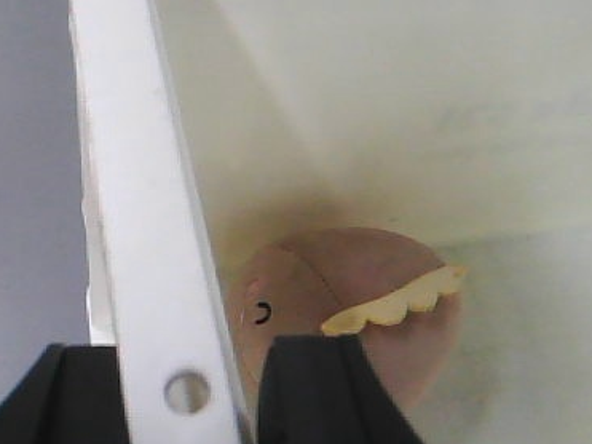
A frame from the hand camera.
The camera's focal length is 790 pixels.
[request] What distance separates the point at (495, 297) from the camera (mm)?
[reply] 388 millimeters
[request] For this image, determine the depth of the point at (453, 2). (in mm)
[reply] 244 millimeters
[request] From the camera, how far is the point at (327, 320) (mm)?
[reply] 282 millimeters
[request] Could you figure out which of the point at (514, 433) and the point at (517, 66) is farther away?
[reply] the point at (514, 433)
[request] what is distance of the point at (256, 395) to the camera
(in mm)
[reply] 257 millimeters
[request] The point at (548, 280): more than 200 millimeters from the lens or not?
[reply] yes
